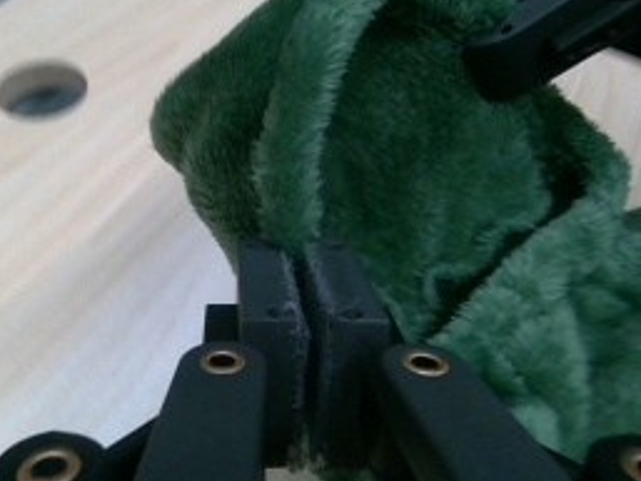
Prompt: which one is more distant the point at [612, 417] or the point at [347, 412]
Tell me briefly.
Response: Probably the point at [612, 417].

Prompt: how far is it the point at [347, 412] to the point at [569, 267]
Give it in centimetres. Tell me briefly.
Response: ~9.5 cm

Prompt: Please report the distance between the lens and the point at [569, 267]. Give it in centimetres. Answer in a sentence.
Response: It's roughly 15.2 cm from the lens.

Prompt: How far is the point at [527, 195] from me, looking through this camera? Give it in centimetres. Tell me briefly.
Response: Approximately 16.9 cm.

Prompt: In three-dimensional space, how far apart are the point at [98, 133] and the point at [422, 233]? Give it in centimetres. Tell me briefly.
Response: ~18.6 cm

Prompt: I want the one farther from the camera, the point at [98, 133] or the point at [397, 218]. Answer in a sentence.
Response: That's the point at [98, 133].

